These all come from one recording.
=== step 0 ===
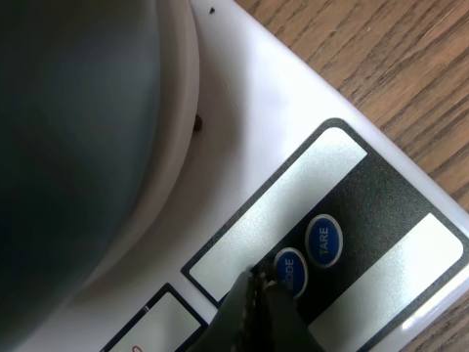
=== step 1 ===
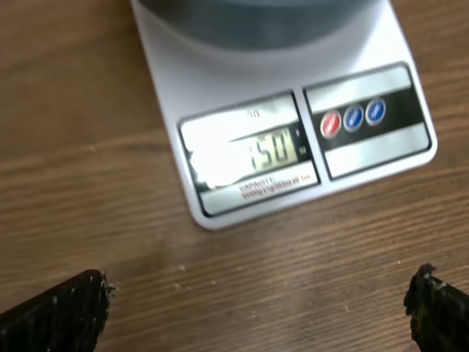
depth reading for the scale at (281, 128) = 18 centimetres
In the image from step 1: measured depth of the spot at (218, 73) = 18 centimetres
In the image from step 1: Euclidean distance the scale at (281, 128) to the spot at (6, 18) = 19 centimetres
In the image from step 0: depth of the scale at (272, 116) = 10 centimetres
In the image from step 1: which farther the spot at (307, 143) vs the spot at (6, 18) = the spot at (6, 18)
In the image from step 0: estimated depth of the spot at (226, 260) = 10 centimetres
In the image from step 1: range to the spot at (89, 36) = 21 centimetres
